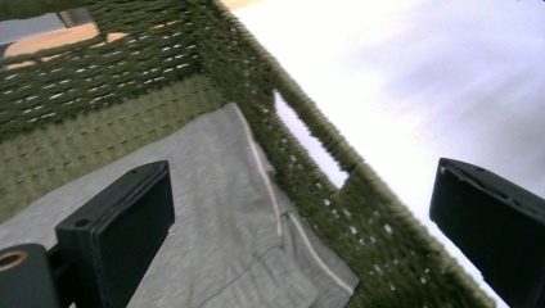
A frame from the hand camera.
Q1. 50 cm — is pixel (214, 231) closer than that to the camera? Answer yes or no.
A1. yes

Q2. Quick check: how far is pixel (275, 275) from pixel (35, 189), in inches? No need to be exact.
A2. roughly 8 in

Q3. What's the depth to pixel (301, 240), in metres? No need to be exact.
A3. roughly 0.21 m

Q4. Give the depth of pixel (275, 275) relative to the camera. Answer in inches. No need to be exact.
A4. roughly 7 in

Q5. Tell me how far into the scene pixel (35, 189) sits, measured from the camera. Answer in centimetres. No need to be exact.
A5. roughly 23 cm

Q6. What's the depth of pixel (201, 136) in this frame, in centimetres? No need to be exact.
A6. roughly 23 cm

